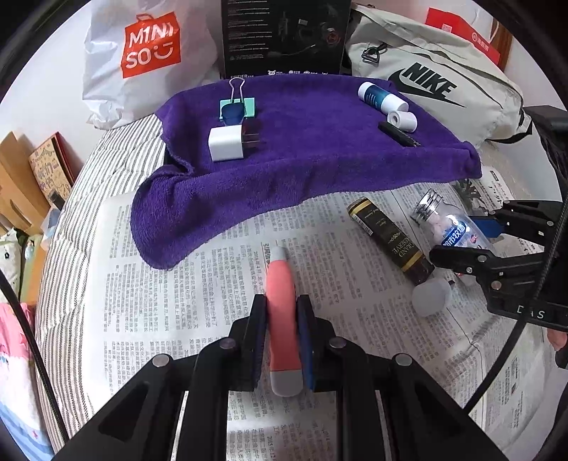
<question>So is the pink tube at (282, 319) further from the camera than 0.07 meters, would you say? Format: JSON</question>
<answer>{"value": true}</answer>
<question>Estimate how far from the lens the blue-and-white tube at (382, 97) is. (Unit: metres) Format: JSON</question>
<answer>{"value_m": 0.231}</answer>
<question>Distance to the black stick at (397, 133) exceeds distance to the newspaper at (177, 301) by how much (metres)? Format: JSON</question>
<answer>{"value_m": 0.083}</answer>
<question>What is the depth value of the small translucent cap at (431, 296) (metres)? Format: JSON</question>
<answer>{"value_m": 0.111}</answer>
